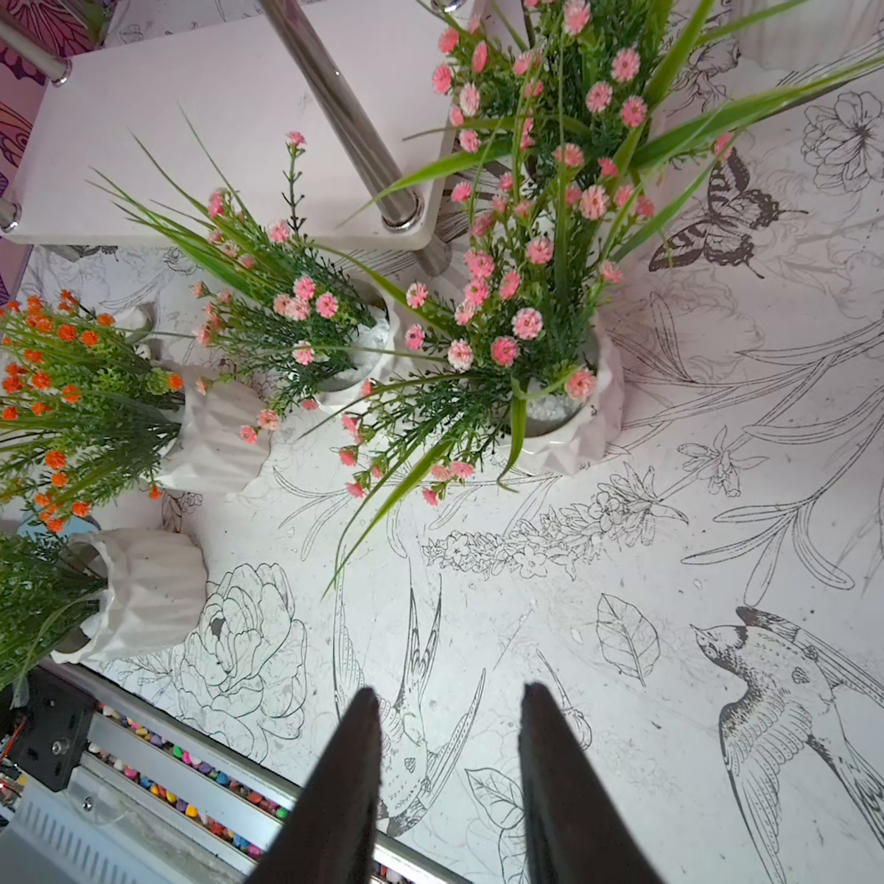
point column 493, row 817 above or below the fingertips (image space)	below
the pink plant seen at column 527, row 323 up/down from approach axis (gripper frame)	up by 3.9 cm
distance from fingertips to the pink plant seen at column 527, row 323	13.2 cm
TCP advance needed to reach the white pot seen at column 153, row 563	23.2 cm
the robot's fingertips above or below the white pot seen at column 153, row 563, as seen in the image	below
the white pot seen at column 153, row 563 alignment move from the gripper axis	left by 22.5 cm; down by 16.2 cm
